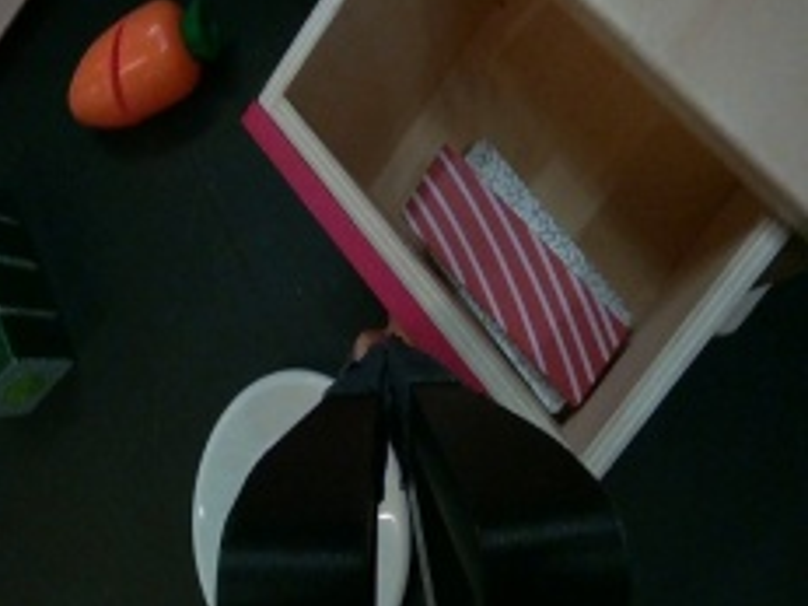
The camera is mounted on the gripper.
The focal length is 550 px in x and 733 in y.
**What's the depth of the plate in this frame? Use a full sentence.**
From where the picture was taken, the plate is about 9.5 in away.

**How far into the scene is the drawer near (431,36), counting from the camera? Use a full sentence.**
The drawer near (431,36) lies at roughly 7.8 in from the camera.

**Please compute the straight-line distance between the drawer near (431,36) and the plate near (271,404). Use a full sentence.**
The straight-line distance between the drawer near (431,36) and the plate near (271,404) is 5.2 in.

